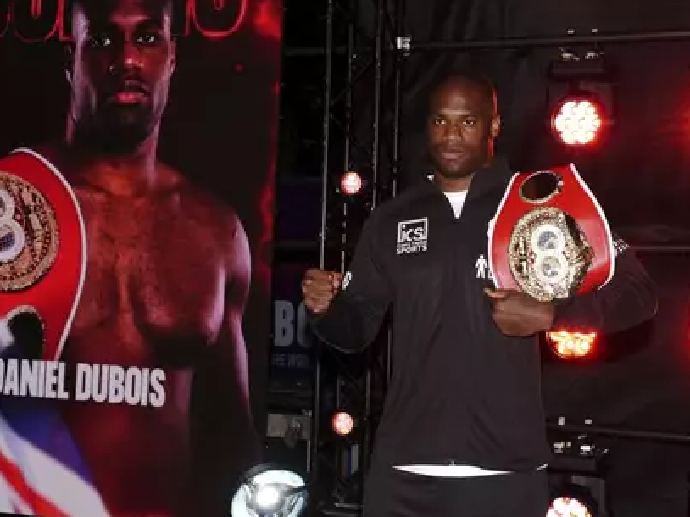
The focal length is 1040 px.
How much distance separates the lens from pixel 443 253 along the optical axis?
125 inches

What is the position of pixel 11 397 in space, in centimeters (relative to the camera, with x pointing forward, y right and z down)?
(584, -189, 79)

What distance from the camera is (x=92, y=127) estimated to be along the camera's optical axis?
19.1ft

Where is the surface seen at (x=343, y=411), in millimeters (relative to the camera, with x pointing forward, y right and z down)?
(5225, -9, 766)

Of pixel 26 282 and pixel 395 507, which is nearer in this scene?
pixel 395 507

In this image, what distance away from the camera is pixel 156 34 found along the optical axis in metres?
5.72

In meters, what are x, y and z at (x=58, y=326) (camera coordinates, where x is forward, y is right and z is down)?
(5.78, -1.60, 0.38)

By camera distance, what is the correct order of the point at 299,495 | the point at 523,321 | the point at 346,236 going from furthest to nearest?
the point at 346,236 > the point at 299,495 > the point at 523,321

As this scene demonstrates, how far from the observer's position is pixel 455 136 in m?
3.16

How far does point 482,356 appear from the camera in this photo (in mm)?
3052

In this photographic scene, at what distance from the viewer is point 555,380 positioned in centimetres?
526

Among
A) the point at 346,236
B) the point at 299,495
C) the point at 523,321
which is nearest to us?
the point at 523,321

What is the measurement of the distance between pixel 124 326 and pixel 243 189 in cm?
100

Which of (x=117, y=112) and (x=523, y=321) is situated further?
(x=117, y=112)

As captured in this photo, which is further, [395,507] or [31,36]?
[31,36]

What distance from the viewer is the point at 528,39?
5228mm

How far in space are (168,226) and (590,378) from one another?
92.7 inches

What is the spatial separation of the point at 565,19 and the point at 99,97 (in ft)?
8.48

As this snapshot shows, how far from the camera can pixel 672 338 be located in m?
5.10

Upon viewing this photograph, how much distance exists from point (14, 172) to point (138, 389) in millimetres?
1475

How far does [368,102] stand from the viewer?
557 cm

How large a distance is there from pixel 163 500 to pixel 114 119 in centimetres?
212

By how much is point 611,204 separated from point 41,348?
3193mm
